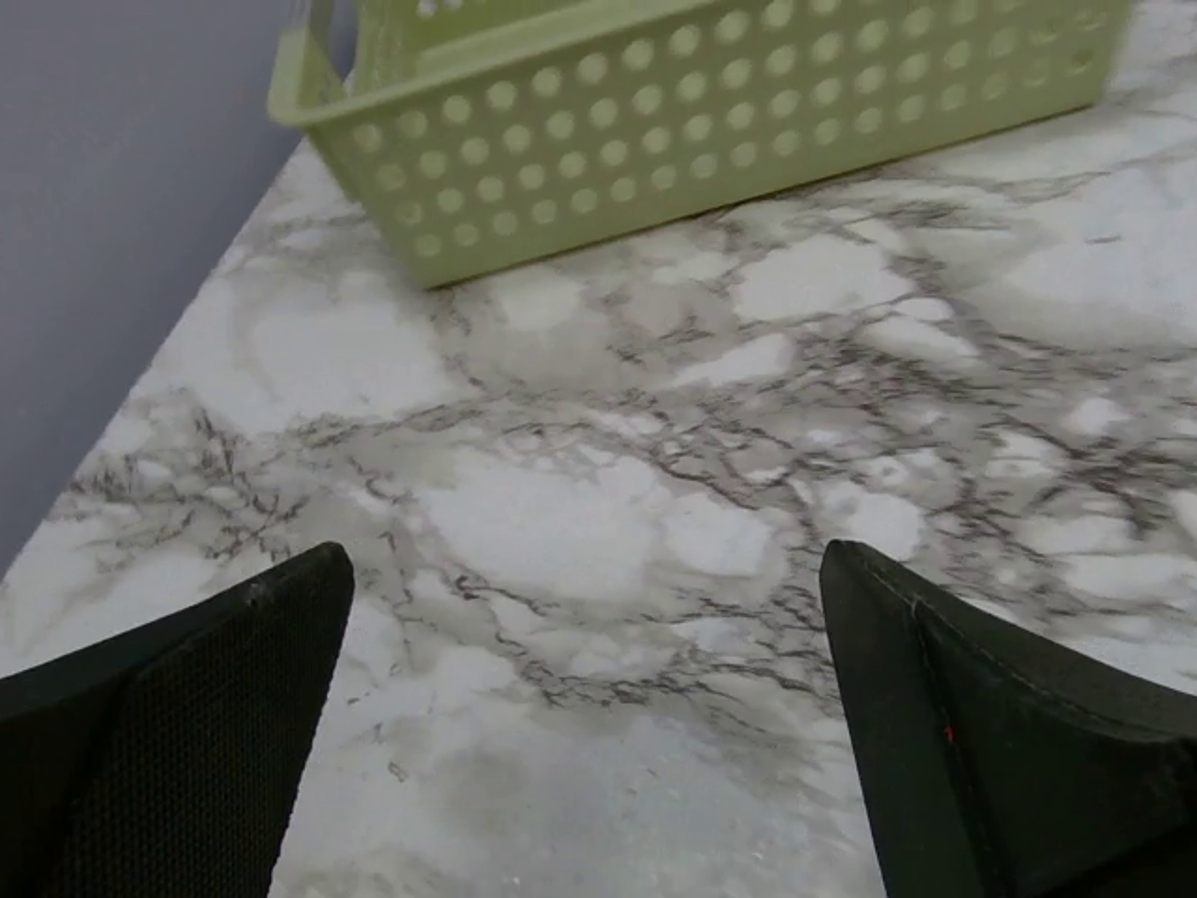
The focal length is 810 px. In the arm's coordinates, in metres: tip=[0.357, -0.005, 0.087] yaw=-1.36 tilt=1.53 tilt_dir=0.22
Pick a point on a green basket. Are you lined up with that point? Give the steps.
Green basket: pixel (543, 126)
Spot straight below the gripper: (656, 701)
Error right in the image: about -0.020 m
Error up in the image: about 0.169 m
Image right, in the arm's axes = (cos(yaw), sin(yaw)) = (cos(-1.36), sin(-1.36)) = (0.209, -0.978)
Image up, in the arm's axes = (-sin(yaw), cos(yaw)) = (0.978, 0.209)
Move = error right * image right + error up * image up = -0.020 * (0.209, -0.978) + 0.169 * (0.978, 0.209) = (0.161, 0.055) m
New position = tip + move = (0.357, -0.005) + (0.161, 0.055) = (0.518, 0.050) m
Distance to move = sqrt(0.161^2 + 0.055^2) = 0.170 m
Lined up (within 0.02 m)? 0.170 >= 0.02, so no
